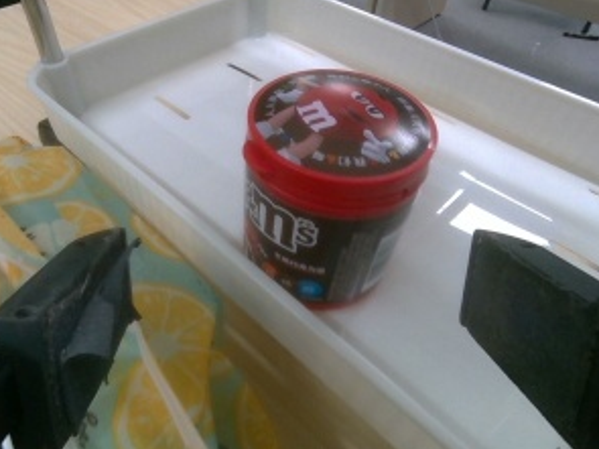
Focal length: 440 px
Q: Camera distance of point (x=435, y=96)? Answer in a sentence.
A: It's 29.3 centimeters away.
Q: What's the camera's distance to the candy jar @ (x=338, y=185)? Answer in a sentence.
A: The camera is 13.4 centimeters from the candy jar @ (x=338, y=185).
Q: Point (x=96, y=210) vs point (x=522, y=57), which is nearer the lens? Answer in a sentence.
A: I'd say point (x=96, y=210).
